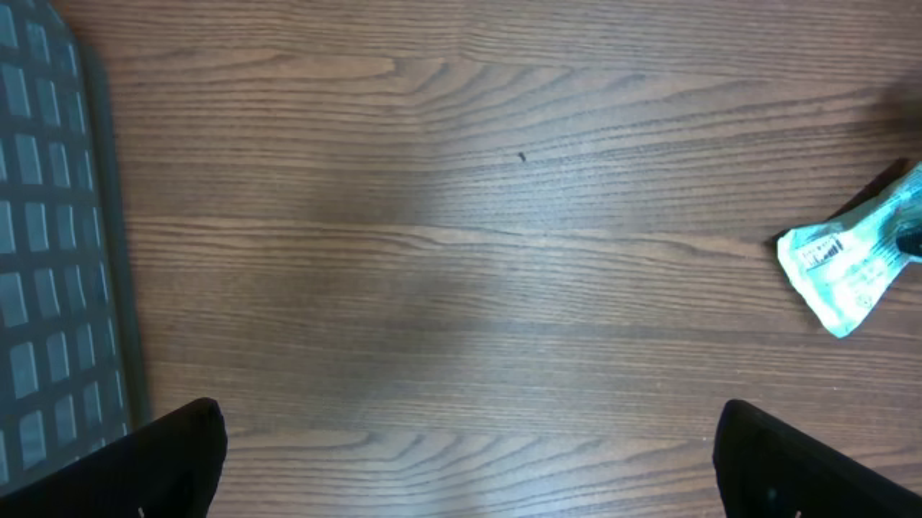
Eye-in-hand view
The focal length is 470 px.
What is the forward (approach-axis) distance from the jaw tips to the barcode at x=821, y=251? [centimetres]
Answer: 24.1 centimetres
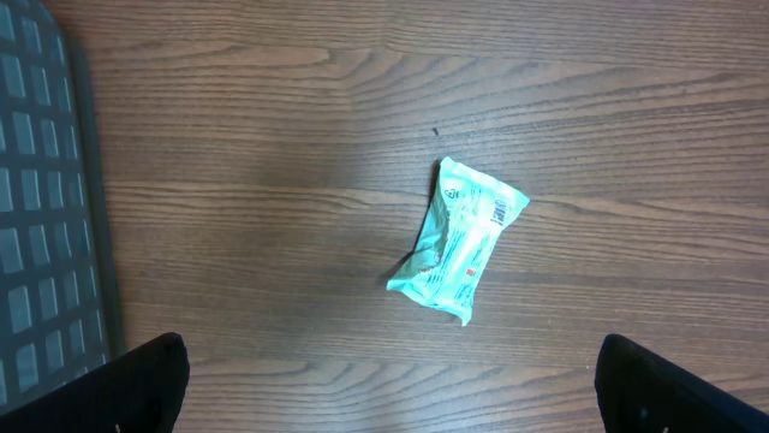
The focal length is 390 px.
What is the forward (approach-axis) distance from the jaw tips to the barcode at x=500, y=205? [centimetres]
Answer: 23.1 centimetres
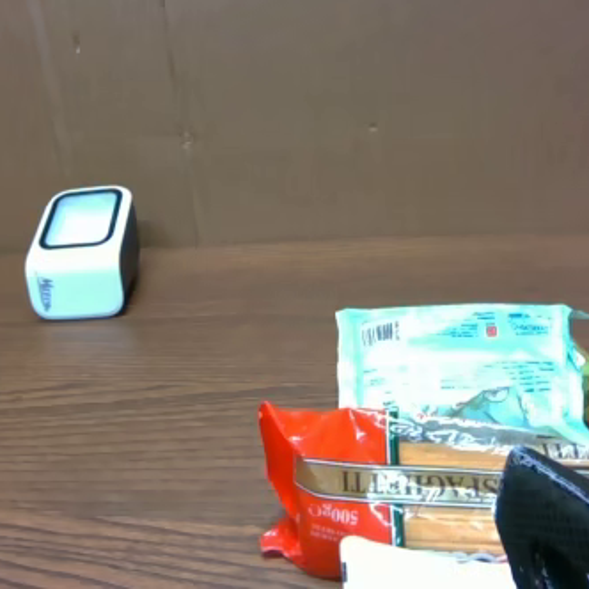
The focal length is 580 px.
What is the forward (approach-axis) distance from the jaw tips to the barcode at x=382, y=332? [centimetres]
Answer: 21.1 centimetres
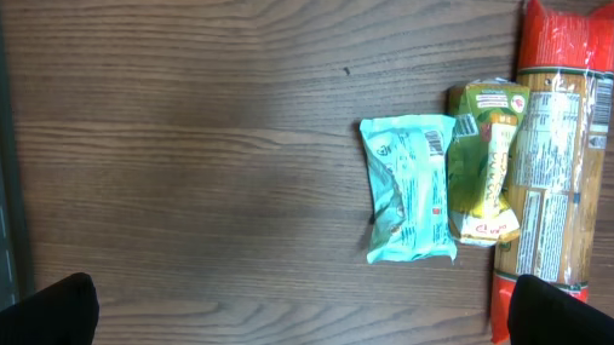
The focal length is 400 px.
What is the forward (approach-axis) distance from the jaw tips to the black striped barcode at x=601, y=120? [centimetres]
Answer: 23.7 centimetres
